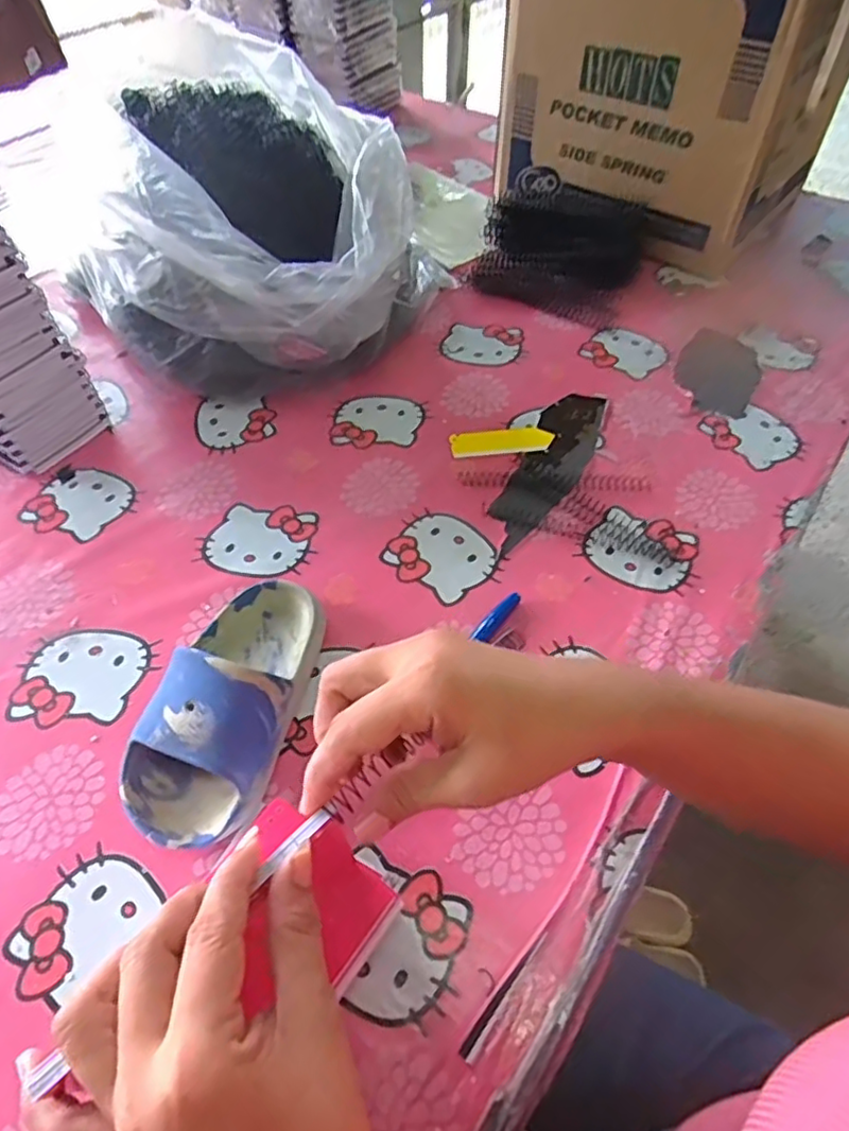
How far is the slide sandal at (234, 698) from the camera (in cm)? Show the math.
Edges: (272, 579), (165, 847)
Physical span across the line of sight ≈ 17.7 cm
Span in pixels = √((272 − 165)² + (847 − 579)²) = 289 px
Focal length ≈ 660 px
Distance = focal length × physical span ÷ span in pixels = 660 × 17.7 ÷ 289 = 40.4 cm
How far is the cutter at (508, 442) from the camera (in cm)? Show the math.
Edges: (449, 446), (554, 436)
Physical span across the line of sight ≈ 9.3 cm
Span in pixels = √((554 − 449)² + (446 − 436)²) = 105 px
Distance = focal length × physical span ÷ span in pixels = 660 × 9.3 ÷ 105 = 58.5 cm
